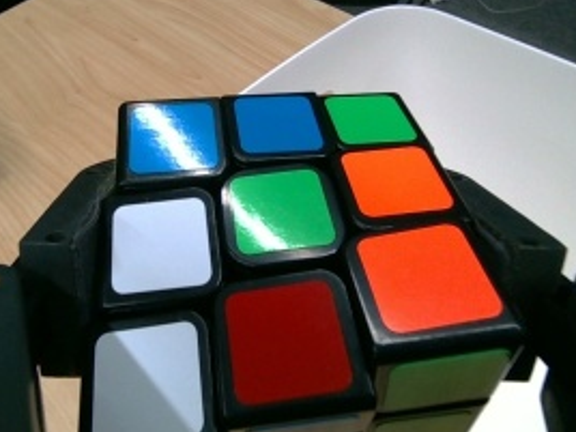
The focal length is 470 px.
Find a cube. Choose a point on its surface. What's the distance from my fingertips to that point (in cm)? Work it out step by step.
Where the fingertips would meet: pixel (268, 205), depth ~ 11.2 cm
Cube: pixel (282, 243), depth ~ 7.6 cm
Ahead = object depth - fingertip depth = 7.6 - 11.2 = -3.6 cm
Right of the fingertips ~ 0.0 cm
Down from the fingertips ~ 0.4 cm
Distance = sqrt(ahead**2 + right**2 + down**2) = sqrt((-3.6)**2 + 0.0**2 + 0.4**2) = 3.6 cm
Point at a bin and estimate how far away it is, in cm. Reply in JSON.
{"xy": [519, 104], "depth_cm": 24.1}
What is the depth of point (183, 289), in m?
0.072
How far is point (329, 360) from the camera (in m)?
0.064
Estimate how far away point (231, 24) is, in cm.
50.3
